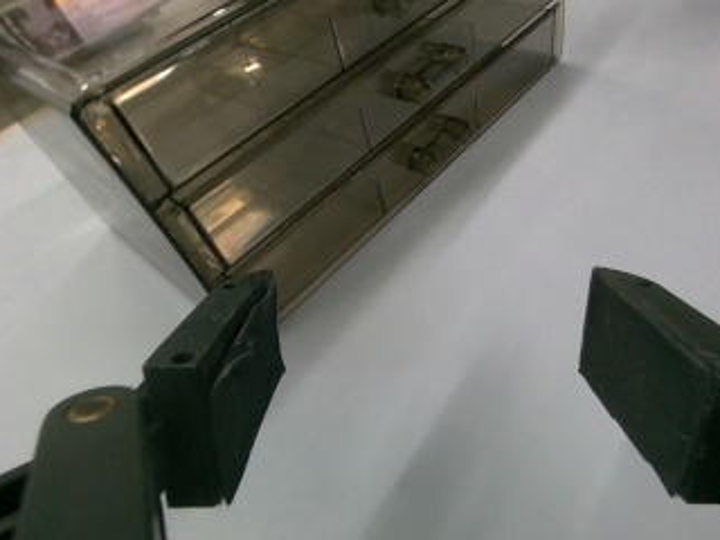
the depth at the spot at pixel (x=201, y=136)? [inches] Looks like 5.7 inches.
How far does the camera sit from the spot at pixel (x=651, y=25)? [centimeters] Somewhere near 27.8 centimeters.
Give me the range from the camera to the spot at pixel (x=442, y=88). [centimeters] Estimated at 20.7 centimeters.
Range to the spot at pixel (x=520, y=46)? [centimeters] 23.8 centimeters, roughly.
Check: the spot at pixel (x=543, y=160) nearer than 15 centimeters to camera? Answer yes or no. No.
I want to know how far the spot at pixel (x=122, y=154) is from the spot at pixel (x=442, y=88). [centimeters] Roughly 13.3 centimeters.
